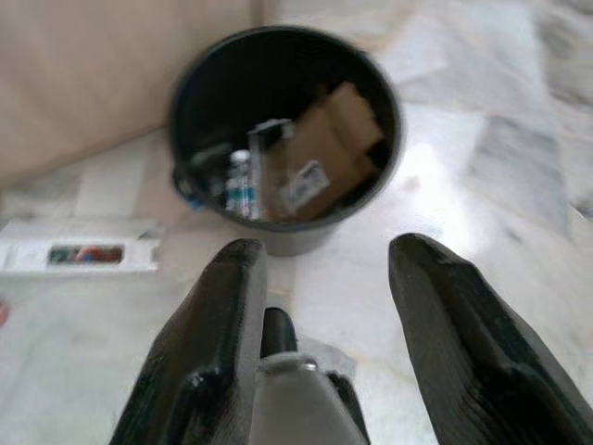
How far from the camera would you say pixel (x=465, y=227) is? It's roughly 70.8 centimeters from the lens.
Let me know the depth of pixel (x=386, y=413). 60.8 centimeters.
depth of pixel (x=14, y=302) The depth is 64.5 centimeters.
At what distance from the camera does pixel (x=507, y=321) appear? Close to 6.1 centimeters.
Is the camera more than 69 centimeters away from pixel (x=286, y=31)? no
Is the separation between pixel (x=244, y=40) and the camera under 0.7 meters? yes
